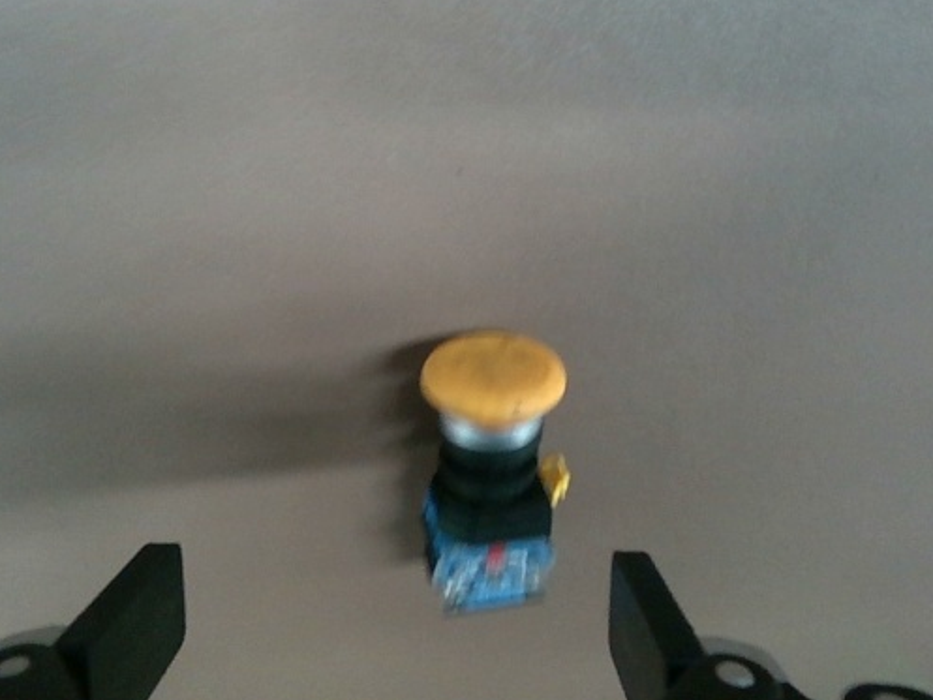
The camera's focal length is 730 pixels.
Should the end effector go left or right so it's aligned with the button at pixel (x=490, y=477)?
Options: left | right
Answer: right
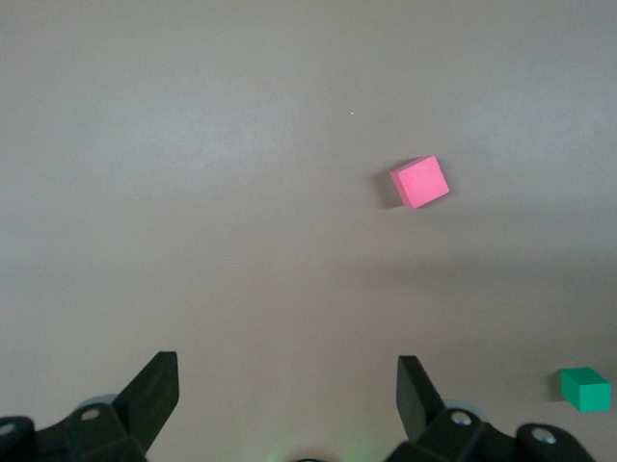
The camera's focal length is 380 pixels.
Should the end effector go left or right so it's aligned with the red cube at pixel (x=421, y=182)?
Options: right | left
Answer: right
